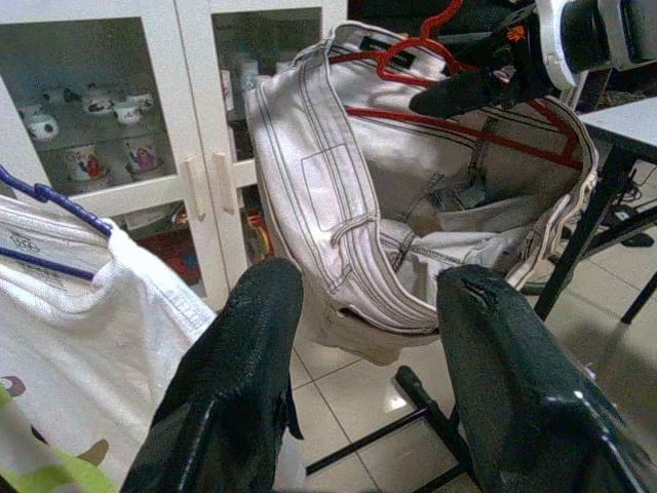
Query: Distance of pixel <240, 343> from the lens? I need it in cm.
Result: approx. 6.8 cm
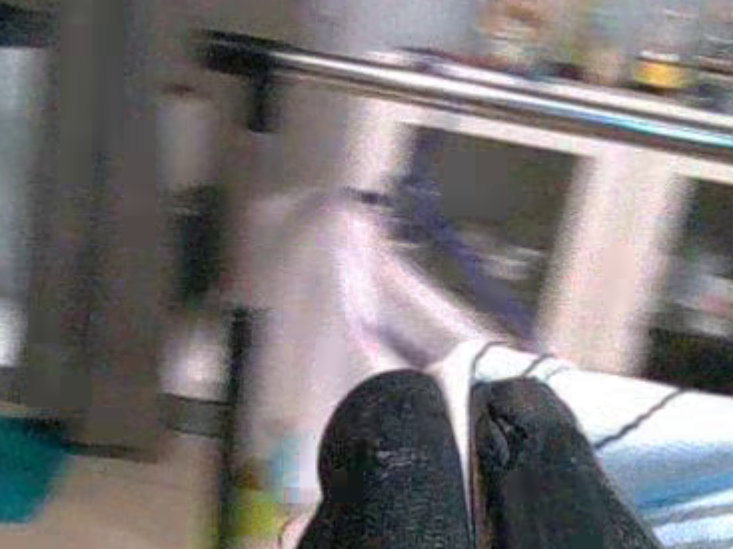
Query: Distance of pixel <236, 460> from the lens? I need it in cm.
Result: approx. 57.9 cm
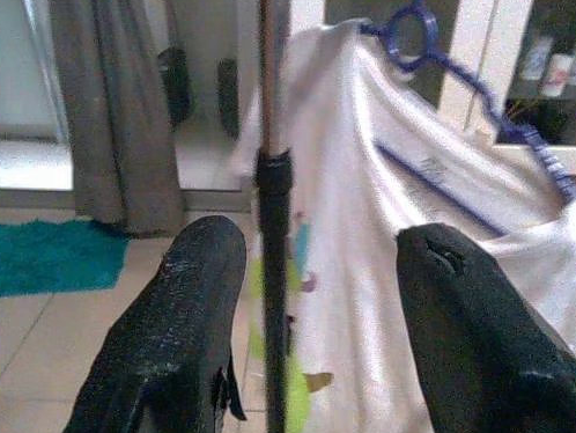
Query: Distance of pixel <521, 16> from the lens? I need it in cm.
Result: approx. 81.1 cm
